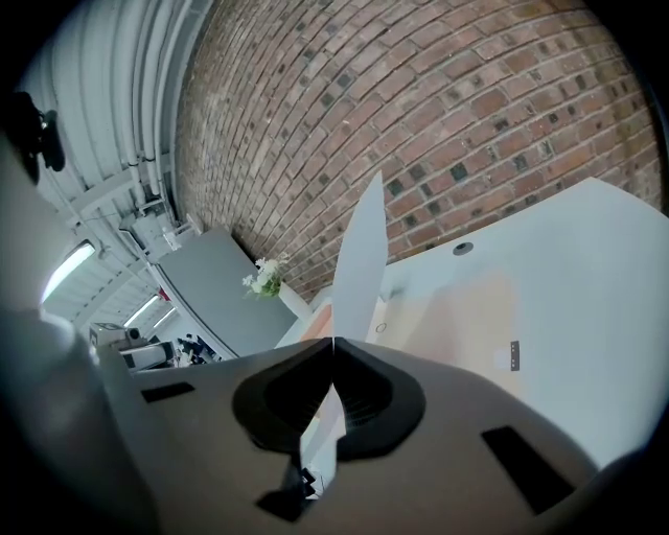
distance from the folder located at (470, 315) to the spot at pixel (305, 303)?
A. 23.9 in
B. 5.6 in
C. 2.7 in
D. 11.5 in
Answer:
A
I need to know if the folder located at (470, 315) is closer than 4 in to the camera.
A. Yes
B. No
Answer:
B
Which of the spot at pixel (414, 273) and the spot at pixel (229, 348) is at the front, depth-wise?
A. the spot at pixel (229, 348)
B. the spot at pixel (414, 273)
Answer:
B
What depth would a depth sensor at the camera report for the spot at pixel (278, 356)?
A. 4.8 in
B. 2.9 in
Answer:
B
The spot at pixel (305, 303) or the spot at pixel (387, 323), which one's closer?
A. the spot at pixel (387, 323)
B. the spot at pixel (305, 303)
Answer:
A
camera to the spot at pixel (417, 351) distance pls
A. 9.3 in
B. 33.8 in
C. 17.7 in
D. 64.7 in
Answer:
A
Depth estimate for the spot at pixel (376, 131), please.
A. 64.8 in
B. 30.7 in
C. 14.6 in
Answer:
C
